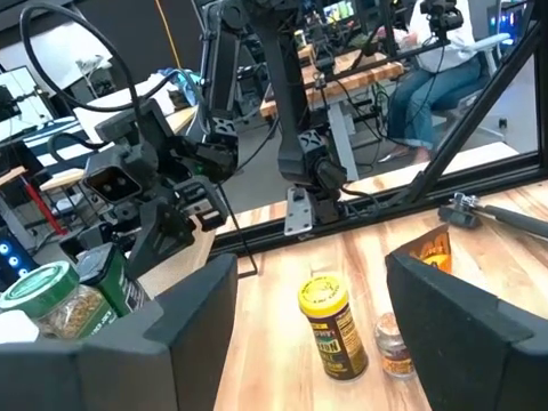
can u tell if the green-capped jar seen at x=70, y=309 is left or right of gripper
left
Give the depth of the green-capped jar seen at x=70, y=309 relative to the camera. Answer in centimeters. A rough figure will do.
around 23 cm
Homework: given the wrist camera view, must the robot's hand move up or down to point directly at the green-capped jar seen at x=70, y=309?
down
